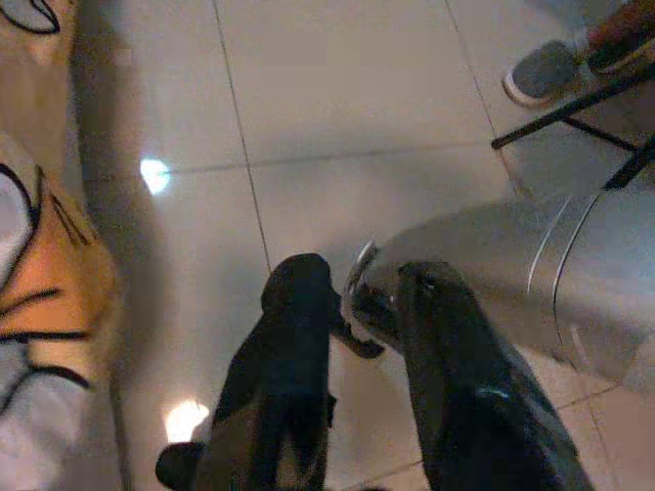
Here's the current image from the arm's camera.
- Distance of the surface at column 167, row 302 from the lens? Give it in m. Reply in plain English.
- The estimated depth of the surface at column 167, row 302 from the camera is 0.604 metres.
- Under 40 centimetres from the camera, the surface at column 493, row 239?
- Yes
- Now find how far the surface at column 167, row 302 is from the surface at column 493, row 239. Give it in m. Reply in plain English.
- The distance of the surface at column 493, row 239 from the surface at column 167, row 302 is about 0.506 metres.
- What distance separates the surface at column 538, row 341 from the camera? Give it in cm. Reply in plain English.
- The surface at column 538, row 341 is at a depth of 20.5 centimetres.
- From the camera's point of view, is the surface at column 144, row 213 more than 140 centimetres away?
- No
